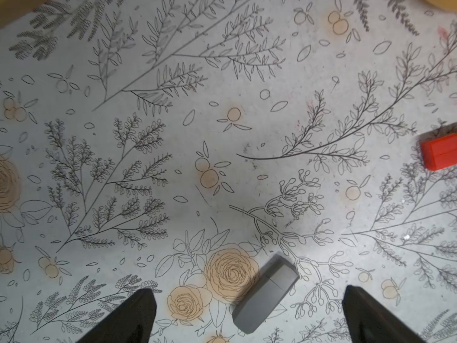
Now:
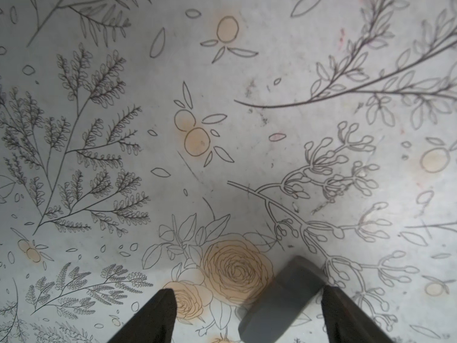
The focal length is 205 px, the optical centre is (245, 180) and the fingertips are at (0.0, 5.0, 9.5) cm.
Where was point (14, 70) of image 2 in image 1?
[77, 124]
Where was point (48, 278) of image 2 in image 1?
[60, 293]
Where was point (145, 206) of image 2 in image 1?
[165, 224]
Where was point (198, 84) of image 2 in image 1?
[213, 143]
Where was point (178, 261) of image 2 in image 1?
[186, 268]
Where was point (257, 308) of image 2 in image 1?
[248, 300]
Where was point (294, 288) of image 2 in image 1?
[275, 282]
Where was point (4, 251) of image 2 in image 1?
[21, 269]
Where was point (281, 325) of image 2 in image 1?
[265, 312]
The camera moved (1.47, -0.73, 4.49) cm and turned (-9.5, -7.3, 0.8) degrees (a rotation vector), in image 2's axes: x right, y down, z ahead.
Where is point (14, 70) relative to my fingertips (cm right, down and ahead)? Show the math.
Match in image 1: (77, 124)
Lens distortion: small
Without the rotation = (77, 124) rotated by (9.5, 7.3, -0.8) degrees = (108, 95)
Parallax in x = 108 - 14 = 94 px
Pixels from centre = 108 - 245 = -137 px
Depth = (focal length * move right - pixels from centre * move ahead) / parallax = (205 * 1.47 - (-137) * 4.49) / 94 = (301.35 - (-615.13)) / 94 = 916.48 / 94 = 9.7 cm
Right of the camera ~ -11.0 cm
Down from the camera ~ -4.9 cm
From the fingertips = (right, down, depth) - fingertips = (-11.0, -4.9, 9.7) - (0.0, 5.0, 9.5) = (-11.0, -9.9, 0.2) cm
Between the fingers? no
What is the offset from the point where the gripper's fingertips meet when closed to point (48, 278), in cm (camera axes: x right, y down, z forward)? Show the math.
Match in image 1: (60, 293)
Lens distortion: small
Without the rotation = (60, 293) rotated by (9.5, 7.3, -0.8) degrees = (114, 246)
Parallax in x = 114 - 48 = 66 px
Pixels from centre = 114 - 245 = -131 px
Depth = (focal length * move right - pixels from centre * move ahead) / parallax = (205 * 1.47 - (-131) * 4.49) / 66 = (301.35 - (-588.19)) / 66 = 889.54 / 66 = 13.5 cm
Right of the camera ~ -13.1 cm
Down from the camera ~ 6.1 cm
From the fingertips = (right, down, depth) - fingertips = (-13.1, 6.1, 13.5) - (0.0, 5.0, 9.5) = (-13.1, 1.1, 4.0) cm
Between the fingers? no
